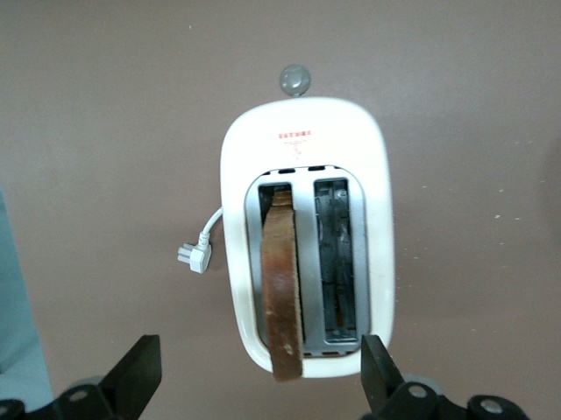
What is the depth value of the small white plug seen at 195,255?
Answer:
About 0.413 m from the camera.
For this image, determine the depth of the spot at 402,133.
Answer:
Close to 0.389 m.
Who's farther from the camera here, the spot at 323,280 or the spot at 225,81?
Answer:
The spot at 225,81 sits farther back.
